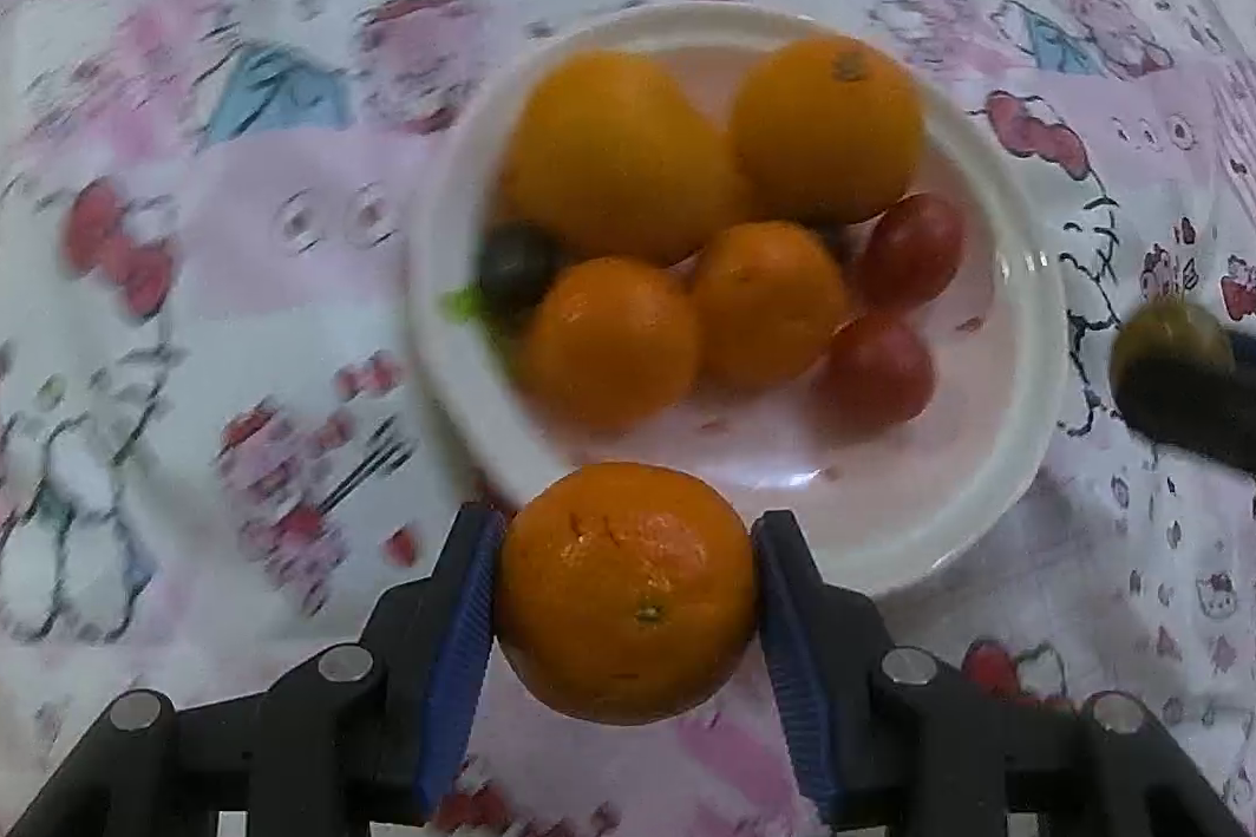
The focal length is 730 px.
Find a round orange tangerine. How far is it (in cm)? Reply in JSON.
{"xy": [627, 592], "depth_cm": 9.6}
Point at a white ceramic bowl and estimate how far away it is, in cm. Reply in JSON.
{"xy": [1020, 342], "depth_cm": 20.6}
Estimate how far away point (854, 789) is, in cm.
6.2
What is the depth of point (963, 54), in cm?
25.8
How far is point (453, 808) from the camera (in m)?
0.156
